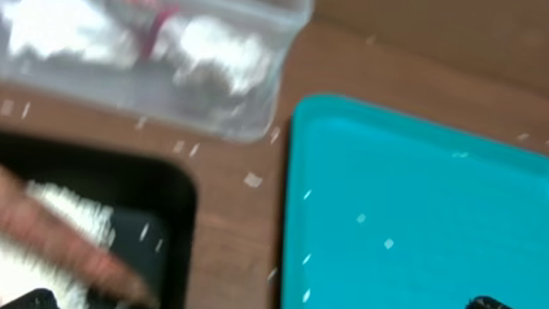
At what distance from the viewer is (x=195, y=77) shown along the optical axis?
0.305 m

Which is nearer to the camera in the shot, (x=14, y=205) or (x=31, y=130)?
(x=14, y=205)

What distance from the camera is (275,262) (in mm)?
256

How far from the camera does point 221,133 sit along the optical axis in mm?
325

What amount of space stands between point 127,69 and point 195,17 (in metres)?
0.075

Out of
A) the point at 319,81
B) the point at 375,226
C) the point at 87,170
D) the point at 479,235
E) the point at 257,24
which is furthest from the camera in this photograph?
the point at 319,81

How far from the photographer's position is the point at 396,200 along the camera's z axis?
32.9cm

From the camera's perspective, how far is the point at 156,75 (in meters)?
0.307

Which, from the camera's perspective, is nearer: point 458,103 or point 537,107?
point 458,103

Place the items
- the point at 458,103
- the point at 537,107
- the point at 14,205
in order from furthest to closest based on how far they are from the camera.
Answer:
the point at 537,107 → the point at 458,103 → the point at 14,205

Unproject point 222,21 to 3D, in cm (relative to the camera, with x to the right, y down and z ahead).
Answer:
(-3.3, -8.4, 26.7)

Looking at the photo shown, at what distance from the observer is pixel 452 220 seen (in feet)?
1.087

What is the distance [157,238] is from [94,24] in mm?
184

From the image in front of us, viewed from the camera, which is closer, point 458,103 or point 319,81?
point 319,81

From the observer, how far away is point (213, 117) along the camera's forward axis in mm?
325

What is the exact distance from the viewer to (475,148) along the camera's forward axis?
40.8cm

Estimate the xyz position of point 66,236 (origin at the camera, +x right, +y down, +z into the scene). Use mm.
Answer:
(-101, 40, 200)

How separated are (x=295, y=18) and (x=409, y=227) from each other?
0.168m

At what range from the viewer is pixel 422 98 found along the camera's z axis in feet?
1.605

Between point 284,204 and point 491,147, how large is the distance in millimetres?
235

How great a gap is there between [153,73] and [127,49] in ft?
0.082

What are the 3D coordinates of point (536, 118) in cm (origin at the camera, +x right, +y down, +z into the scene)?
(33.2, -4.5, 54.1)

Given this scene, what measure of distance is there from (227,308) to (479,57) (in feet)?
1.713
